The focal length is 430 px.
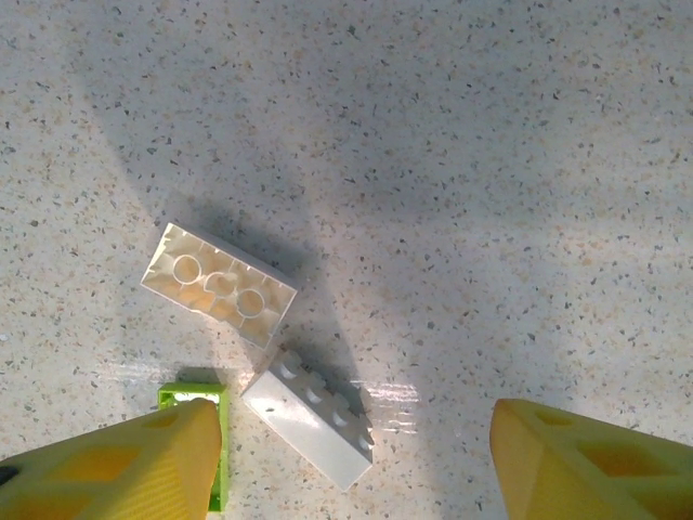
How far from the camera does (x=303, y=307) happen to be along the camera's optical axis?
211 millimetres

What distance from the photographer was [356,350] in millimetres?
212

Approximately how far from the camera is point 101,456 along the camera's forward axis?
0.232 ft

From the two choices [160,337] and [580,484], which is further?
[160,337]

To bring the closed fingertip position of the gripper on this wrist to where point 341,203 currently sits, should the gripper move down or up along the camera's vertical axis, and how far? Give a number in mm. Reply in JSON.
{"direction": "up", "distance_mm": 64}

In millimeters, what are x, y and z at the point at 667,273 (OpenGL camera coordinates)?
(155, -4, -203)

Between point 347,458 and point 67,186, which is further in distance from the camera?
point 67,186

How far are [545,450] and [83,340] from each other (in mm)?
223

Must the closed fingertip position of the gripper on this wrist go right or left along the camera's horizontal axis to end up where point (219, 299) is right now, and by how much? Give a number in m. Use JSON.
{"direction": "left", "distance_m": 0.059}

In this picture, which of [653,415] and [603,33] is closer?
[603,33]

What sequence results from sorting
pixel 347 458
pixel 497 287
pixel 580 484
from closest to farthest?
pixel 580 484 → pixel 347 458 → pixel 497 287

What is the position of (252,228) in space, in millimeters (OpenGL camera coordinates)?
(-46, 18, -207)

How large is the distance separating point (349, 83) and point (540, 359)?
0.534 feet

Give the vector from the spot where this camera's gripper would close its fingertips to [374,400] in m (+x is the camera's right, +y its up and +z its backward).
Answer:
(0.012, -0.034, -0.122)

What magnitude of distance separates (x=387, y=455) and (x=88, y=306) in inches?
6.73

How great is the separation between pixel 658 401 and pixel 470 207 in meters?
0.14

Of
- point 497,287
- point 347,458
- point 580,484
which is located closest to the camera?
point 580,484

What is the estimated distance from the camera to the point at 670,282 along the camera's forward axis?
20.3 centimetres

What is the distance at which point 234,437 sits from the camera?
22.0 cm

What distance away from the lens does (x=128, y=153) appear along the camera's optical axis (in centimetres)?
20.4

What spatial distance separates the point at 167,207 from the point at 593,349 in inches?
8.72

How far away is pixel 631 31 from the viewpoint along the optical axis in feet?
0.62

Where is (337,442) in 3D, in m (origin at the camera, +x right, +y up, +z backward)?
(-0.005, -0.078, -0.185)

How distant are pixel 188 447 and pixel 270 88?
0.17 m

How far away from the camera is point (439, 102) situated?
0.20 metres

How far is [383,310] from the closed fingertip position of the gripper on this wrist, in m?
0.12

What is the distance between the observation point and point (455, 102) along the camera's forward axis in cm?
19.7
